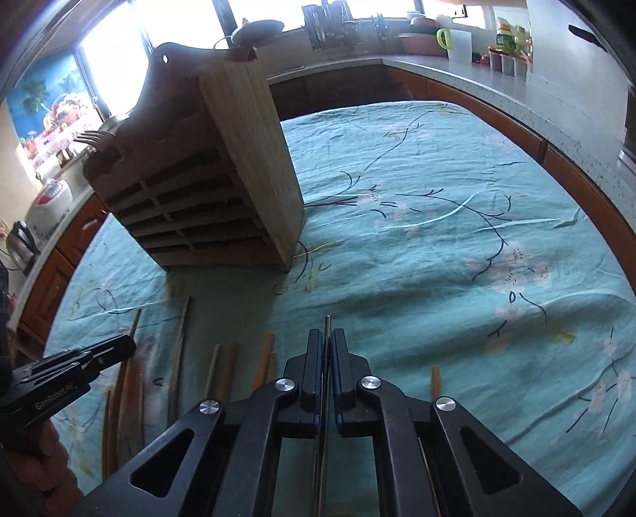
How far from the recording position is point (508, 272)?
0.414 ft

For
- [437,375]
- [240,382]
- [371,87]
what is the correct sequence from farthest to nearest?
[371,87]
[240,382]
[437,375]

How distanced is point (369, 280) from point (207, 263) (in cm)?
12.7

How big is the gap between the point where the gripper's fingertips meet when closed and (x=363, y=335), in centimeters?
2.1

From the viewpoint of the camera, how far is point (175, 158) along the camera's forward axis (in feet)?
0.336

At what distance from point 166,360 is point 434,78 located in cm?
72.4

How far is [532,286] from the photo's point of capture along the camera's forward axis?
115 mm

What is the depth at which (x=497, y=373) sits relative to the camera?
0.095 meters

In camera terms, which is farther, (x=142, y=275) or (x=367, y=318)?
(x=142, y=275)

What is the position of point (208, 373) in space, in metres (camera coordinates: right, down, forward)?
(-0.072, 0.063, 0.133)

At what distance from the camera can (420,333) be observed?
121 millimetres

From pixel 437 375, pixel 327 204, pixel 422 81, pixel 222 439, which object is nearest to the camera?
pixel 222 439

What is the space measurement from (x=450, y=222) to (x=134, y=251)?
1.156 feet

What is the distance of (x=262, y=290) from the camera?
0.164 meters

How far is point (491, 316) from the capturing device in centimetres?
11.3

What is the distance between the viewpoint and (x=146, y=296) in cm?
19.2

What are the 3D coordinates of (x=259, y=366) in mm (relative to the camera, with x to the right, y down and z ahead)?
(-36, 53, 130)

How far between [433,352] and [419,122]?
12.71 inches

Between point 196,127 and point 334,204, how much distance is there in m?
0.134

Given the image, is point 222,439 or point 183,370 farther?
point 183,370

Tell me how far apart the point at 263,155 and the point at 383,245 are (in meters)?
0.097

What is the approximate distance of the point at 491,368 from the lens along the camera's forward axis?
9.8cm

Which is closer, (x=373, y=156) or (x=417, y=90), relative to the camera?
(x=373, y=156)

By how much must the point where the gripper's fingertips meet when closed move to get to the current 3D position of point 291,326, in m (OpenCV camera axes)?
(-0.020, -0.005, 0.013)

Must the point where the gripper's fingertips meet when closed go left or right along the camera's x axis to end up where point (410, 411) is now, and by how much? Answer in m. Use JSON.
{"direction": "right", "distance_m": 0.025}

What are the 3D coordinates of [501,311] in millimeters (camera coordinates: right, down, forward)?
(102, 22, 112)

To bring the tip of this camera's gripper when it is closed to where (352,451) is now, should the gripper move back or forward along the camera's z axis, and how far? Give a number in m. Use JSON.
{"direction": "back", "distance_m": 0.036}
